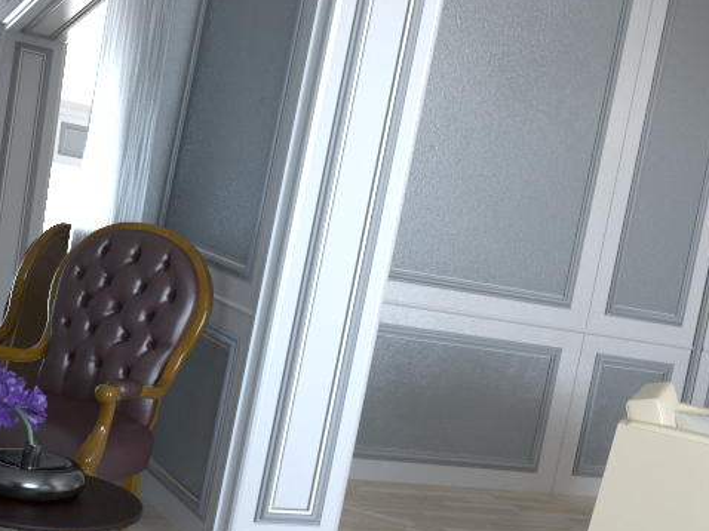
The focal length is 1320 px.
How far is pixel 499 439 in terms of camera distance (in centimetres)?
510

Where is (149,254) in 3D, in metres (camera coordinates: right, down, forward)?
(-0.57, -0.03, 3.70)

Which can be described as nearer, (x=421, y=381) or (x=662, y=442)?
(x=662, y=442)

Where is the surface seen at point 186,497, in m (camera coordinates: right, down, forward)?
(-0.47, 0.65, 3.72)

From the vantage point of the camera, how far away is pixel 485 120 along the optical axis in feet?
16.0

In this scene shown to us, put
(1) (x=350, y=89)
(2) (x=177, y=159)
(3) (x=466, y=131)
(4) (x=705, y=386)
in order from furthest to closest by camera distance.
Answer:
(4) (x=705, y=386) > (3) (x=466, y=131) > (2) (x=177, y=159) > (1) (x=350, y=89)

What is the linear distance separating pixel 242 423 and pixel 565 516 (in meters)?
1.81

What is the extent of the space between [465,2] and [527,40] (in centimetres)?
31

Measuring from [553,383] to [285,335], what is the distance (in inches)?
77.1

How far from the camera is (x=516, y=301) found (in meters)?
5.04

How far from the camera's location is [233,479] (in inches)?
139

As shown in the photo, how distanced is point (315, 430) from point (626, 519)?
913mm

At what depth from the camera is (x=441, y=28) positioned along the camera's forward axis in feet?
15.5

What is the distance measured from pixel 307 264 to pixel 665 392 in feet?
4.14

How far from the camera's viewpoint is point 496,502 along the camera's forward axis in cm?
490

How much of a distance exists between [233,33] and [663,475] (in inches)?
71.3

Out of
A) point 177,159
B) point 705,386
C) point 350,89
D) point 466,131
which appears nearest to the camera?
point 350,89

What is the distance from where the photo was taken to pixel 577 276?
5.15 m

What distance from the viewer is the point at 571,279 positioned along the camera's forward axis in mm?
5132

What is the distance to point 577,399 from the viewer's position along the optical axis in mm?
5241

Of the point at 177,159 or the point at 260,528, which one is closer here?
the point at 260,528

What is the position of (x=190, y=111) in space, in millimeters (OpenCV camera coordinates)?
(-520, -489, 4210)

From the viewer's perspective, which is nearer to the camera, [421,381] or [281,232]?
[281,232]
